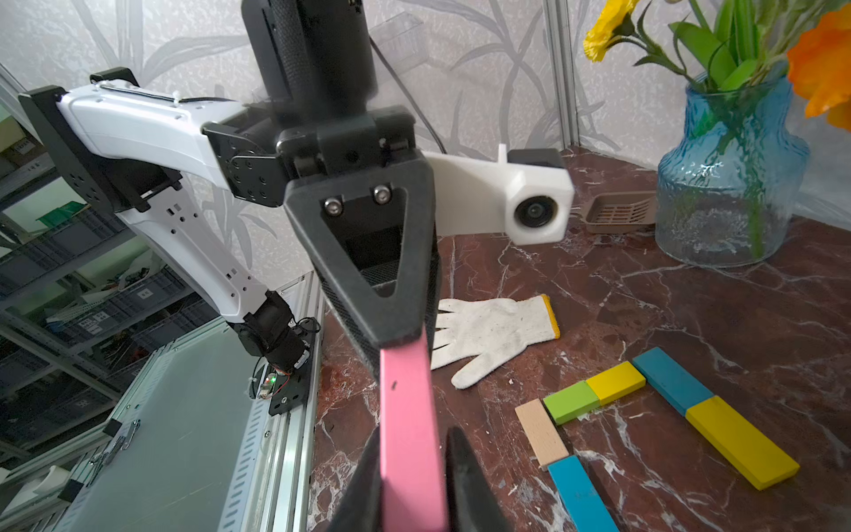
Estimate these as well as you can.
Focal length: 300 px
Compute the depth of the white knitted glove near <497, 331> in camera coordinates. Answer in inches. 16.9 inches
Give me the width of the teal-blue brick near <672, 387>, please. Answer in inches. 1.4 inches
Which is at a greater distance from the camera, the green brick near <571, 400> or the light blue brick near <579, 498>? the green brick
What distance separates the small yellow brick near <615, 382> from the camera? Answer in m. 0.316 metres
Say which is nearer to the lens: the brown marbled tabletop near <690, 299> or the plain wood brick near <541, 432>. the plain wood brick
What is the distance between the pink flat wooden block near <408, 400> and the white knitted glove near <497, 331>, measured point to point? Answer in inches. 14.6 inches
